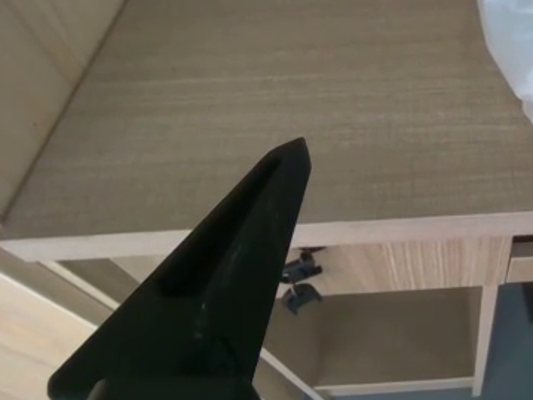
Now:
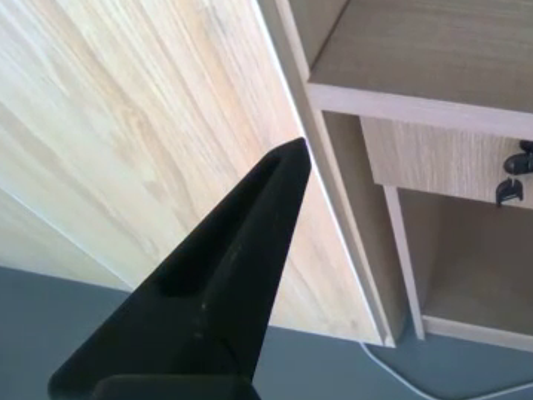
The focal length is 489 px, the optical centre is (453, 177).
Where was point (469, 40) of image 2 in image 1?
[209, 140]
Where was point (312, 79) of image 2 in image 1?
[2, 235]
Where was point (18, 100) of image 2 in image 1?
out of view
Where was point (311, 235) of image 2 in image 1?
hidden
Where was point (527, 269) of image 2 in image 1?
[419, 308]
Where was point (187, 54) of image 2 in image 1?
out of view
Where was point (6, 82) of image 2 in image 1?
out of view
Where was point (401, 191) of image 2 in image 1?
hidden
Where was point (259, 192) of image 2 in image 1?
on the gripper
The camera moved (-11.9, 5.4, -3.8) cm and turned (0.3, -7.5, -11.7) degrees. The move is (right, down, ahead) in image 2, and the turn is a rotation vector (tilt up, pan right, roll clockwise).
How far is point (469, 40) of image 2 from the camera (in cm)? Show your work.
Match in image 1: (209, 140)
Lens distortion: small
Corrected for the turn = (209, 140) rotated by (-0.3, 7.5, 11.7) degrees = (296, 105)
Disparity in x = 296 - 469 = -173 px
Pixels from centre = 296 - 453 = -157 px
Depth = (focal length · move right - pixels from centre · move ahead) / disparity = (489 · (-11.9) - (-157) · (-3.8)) / (-173) = (-5819.1 - 596.6) / (-173) = -6415.7 / (-173) = 37.1 cm
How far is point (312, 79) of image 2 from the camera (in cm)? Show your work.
Match in image 1: (2, 235)
Lens distortion: too large to triangulate
Depth by eye ≈ 33.8 cm
